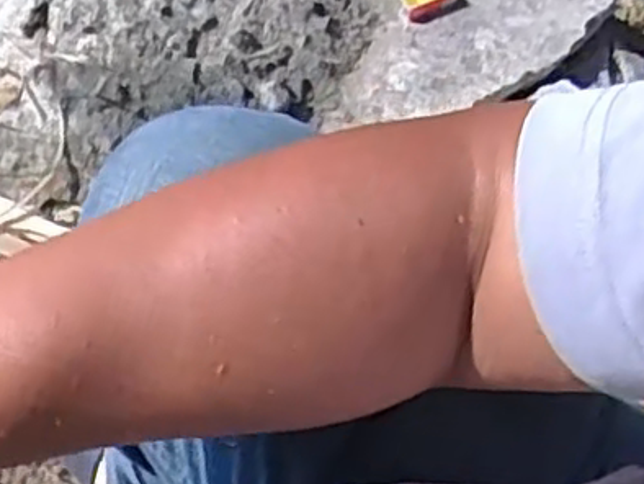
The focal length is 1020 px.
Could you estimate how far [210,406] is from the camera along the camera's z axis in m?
0.344

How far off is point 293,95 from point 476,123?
58.7cm

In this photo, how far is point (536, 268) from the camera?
0.337 m

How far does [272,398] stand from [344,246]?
58 millimetres

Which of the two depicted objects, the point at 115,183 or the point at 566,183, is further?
the point at 115,183

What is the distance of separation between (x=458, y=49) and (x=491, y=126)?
635 millimetres

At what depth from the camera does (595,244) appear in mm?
329

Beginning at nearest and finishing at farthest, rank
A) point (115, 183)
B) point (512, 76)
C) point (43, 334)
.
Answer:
1. point (43, 334)
2. point (115, 183)
3. point (512, 76)

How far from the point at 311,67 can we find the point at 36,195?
0.296 metres

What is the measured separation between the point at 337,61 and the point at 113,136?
0.243 m

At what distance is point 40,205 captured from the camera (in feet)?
2.702

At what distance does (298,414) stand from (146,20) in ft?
2.065

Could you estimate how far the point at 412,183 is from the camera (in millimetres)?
347

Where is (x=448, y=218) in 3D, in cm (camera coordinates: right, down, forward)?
(4.2, -0.8, 34.7)

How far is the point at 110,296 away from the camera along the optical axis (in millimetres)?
331

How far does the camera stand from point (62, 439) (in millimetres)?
334

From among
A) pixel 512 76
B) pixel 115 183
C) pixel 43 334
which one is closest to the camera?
pixel 43 334

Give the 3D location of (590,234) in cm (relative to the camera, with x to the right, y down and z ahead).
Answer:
(8.4, -0.2, 33.1)

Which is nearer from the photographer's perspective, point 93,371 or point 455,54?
point 93,371

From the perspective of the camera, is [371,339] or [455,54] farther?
[455,54]

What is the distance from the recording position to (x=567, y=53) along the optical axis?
3.229ft

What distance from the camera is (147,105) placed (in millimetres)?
889

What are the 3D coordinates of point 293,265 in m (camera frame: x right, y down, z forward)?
(-0.010, 0.008, 0.338)
